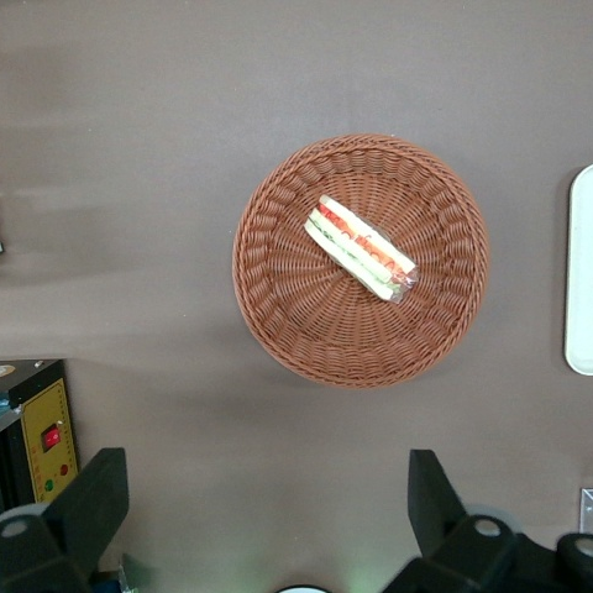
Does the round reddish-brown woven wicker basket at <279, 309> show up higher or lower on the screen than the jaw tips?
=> higher
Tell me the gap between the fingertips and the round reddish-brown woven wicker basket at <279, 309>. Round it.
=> 17 in
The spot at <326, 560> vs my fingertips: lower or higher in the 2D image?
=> lower
